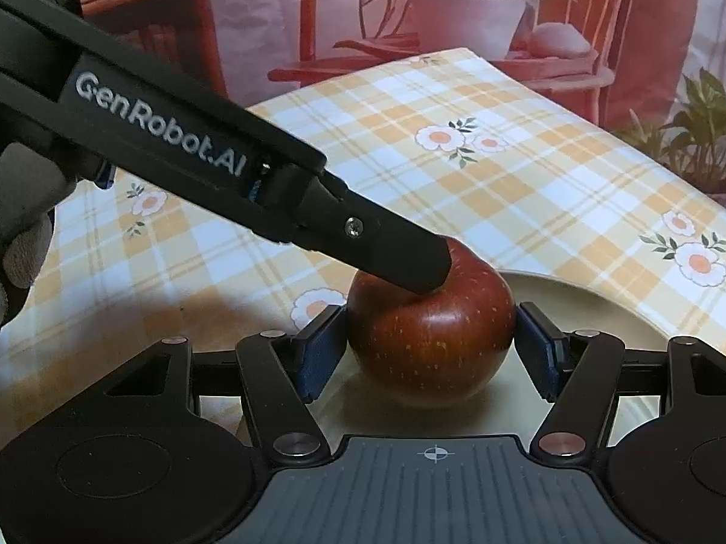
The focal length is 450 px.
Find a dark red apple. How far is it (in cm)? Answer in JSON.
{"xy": [432, 349], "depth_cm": 11.9}
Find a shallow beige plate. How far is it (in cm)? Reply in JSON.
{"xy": [510, 404], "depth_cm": 17.7}
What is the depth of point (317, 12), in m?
0.500
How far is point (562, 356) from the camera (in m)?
0.096
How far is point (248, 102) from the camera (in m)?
0.560
